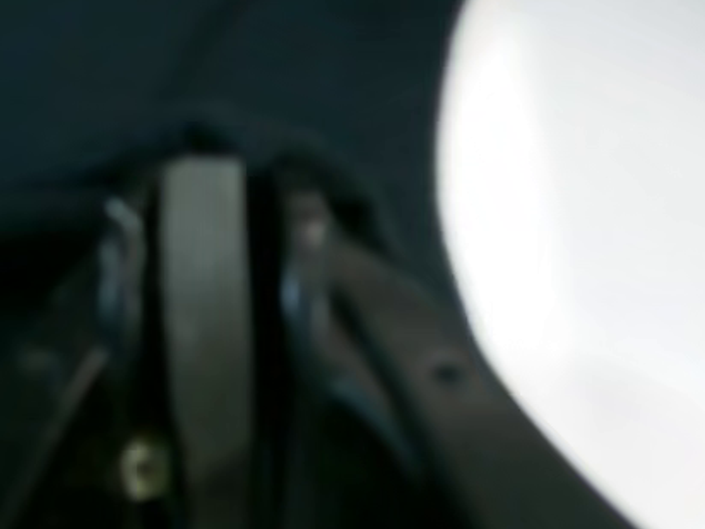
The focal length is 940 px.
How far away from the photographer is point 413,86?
0.688 ft

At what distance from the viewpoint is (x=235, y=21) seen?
0.651 ft

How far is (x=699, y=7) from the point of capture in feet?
0.775

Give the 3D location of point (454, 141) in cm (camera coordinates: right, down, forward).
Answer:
(2.2, -2.7, 21.7)

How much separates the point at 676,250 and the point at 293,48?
96 mm

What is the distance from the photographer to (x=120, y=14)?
0.195m

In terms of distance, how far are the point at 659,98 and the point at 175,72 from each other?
0.113 meters

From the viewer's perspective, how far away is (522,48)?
226mm

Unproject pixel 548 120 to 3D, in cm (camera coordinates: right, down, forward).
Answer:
(4.4, -3.3, 22.2)

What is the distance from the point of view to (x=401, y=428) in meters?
0.080

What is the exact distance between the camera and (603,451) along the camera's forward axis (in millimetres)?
202

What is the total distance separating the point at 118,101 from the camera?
0.188 meters

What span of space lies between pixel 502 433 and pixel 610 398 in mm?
137

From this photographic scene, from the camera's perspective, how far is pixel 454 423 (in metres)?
0.078

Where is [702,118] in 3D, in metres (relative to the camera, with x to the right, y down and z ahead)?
(0.080, -0.033, 0.228)
